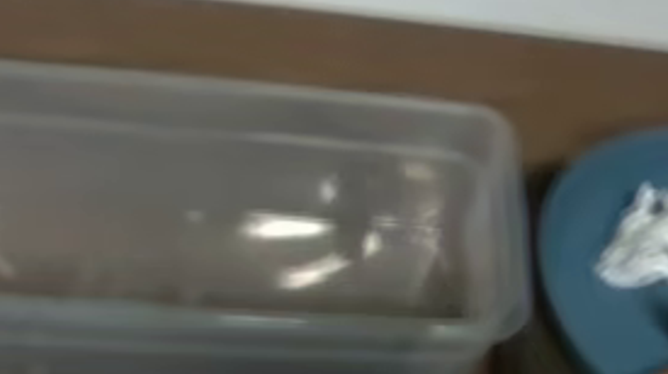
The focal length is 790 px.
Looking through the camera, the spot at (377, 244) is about 45.3 cm away.
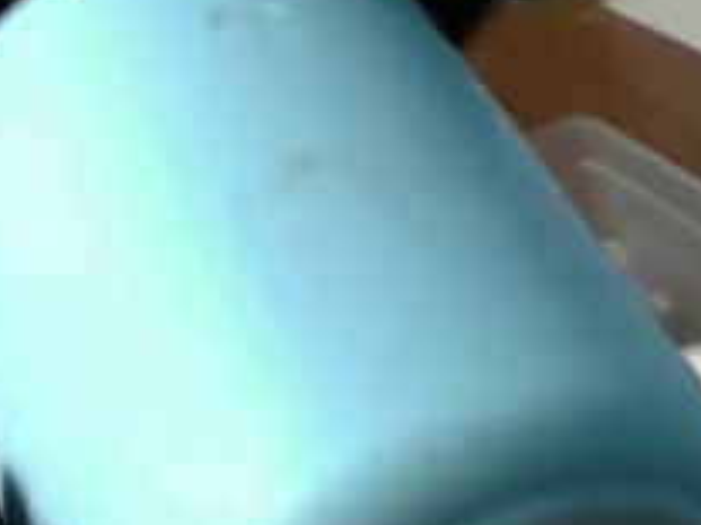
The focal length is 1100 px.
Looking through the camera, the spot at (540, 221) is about 10.4 cm away.
